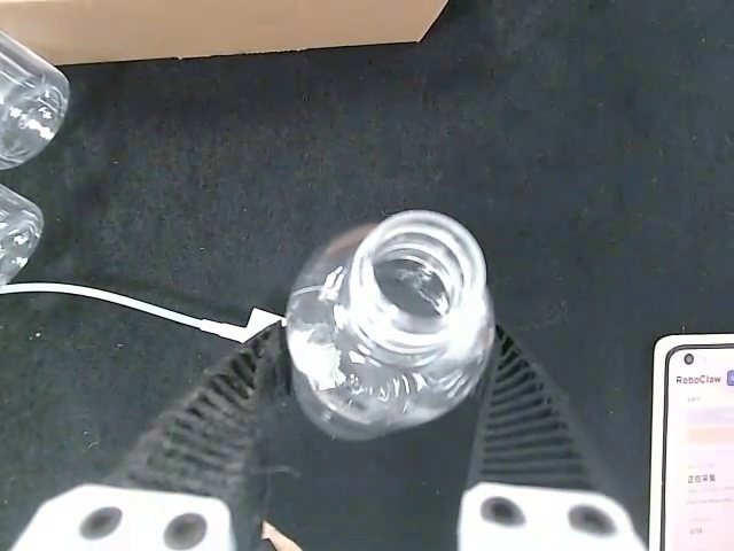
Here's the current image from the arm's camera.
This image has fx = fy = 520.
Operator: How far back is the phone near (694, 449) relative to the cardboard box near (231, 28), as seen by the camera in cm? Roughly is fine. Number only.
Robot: 6
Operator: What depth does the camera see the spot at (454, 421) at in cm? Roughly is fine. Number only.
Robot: 23
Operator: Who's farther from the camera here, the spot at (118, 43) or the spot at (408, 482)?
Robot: spot at (408, 482)
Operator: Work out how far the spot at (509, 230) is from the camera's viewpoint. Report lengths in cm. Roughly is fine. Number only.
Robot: 23
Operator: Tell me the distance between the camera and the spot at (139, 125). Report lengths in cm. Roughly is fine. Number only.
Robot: 21
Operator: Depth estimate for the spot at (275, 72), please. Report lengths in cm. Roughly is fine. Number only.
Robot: 22
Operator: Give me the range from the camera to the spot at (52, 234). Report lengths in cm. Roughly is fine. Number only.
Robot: 20
